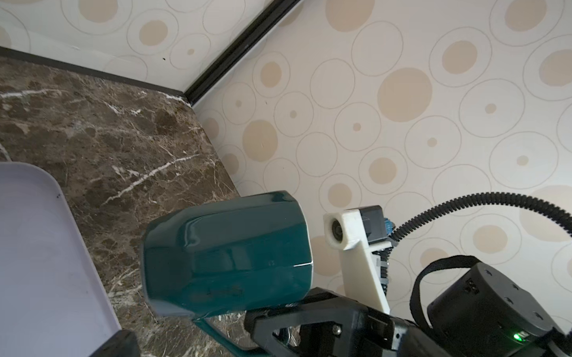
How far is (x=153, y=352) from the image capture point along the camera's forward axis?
308mm

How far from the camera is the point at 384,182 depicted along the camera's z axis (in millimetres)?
633

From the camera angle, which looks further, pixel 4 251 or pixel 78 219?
pixel 78 219

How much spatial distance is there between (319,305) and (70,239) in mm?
294

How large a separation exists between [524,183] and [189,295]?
66.0 cm

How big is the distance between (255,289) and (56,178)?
0.315 meters

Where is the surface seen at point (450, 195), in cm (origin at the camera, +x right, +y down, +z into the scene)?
(35.0, 3.7, 59.6)

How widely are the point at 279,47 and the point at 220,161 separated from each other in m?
0.304

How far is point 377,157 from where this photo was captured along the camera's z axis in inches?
24.88

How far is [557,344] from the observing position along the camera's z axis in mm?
201

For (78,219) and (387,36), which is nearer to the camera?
(78,219)

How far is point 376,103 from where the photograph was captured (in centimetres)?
62.1

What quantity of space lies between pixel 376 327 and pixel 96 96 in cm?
51.3

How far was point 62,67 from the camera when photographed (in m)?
0.413

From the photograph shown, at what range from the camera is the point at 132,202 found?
1.286 feet

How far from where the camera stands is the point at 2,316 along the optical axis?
21.4 cm

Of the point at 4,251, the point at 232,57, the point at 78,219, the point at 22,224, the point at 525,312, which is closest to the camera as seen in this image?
the point at 525,312

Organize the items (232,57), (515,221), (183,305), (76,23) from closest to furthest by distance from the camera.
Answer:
(183,305), (76,23), (515,221), (232,57)

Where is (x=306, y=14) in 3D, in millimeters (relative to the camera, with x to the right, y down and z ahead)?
(44, -356, 645)

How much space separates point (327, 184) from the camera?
67.3cm

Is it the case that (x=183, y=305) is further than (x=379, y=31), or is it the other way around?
(x=379, y=31)

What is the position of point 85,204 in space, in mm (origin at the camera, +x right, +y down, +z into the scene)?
(-266, 33, 330)

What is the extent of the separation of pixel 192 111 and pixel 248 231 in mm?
583
